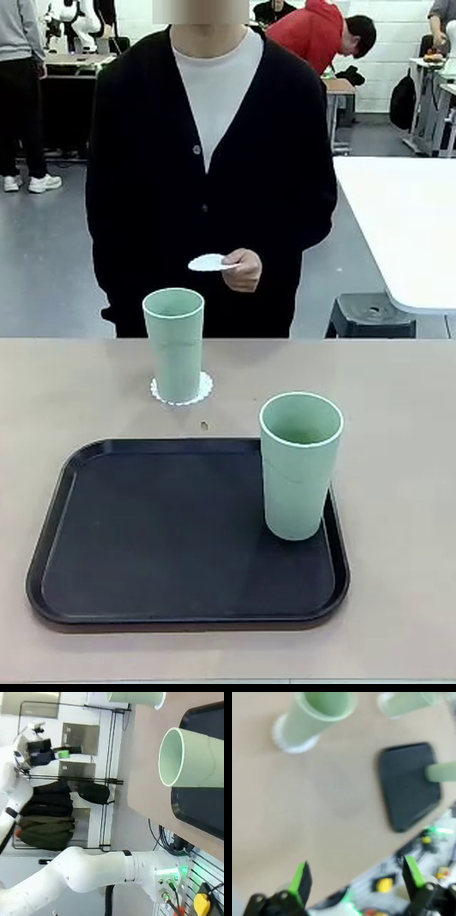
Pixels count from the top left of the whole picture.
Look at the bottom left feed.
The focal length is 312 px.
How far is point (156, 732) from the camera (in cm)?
90.9
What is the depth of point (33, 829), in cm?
395.9
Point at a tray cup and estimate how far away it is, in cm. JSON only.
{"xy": [209, 761], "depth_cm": 42.4}
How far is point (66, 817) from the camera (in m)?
4.10
